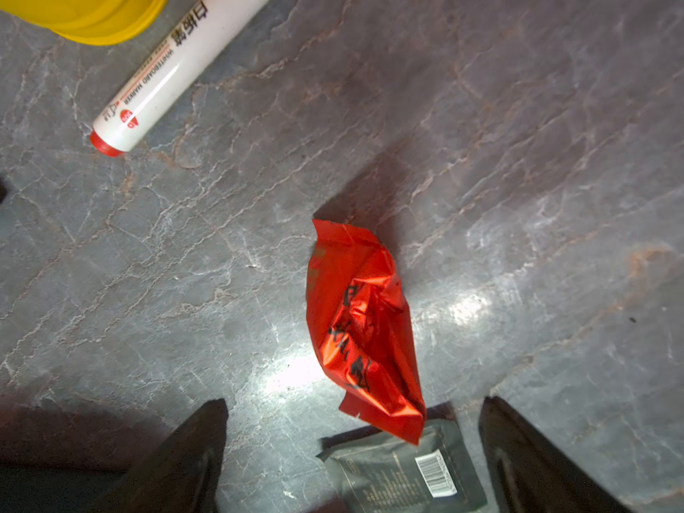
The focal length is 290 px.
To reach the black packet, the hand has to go right.
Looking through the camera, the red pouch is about 5 in away.
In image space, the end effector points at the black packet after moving down.
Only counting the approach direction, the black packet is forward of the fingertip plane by 2 in.
